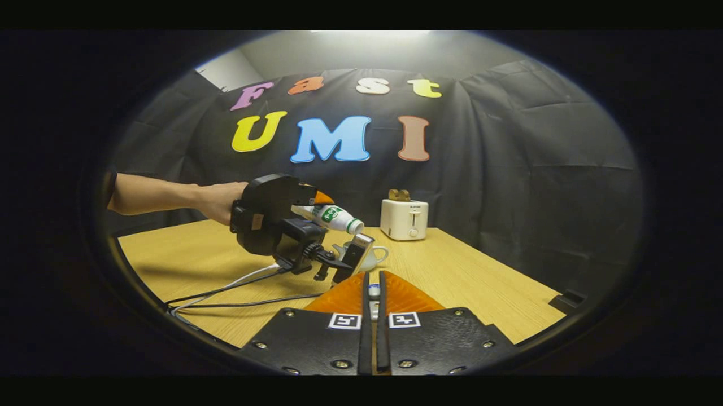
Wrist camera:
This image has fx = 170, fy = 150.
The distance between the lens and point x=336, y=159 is 725 mm.
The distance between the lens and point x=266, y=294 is 223 mm.
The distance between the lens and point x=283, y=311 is 67 mm.
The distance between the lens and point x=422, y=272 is 339 mm.
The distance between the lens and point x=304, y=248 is 207 mm.
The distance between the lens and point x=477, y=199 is 605 mm.
